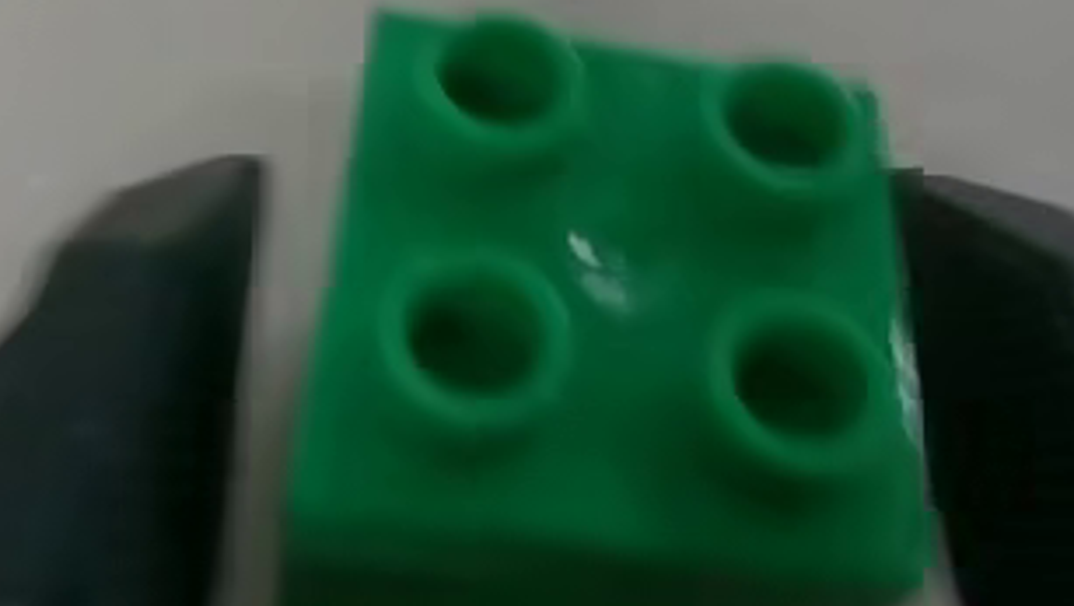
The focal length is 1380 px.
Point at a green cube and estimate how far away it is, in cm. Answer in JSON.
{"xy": [610, 488], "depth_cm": 7.3}
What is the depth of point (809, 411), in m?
0.077
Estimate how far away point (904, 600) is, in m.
0.073
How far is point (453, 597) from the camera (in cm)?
7.9
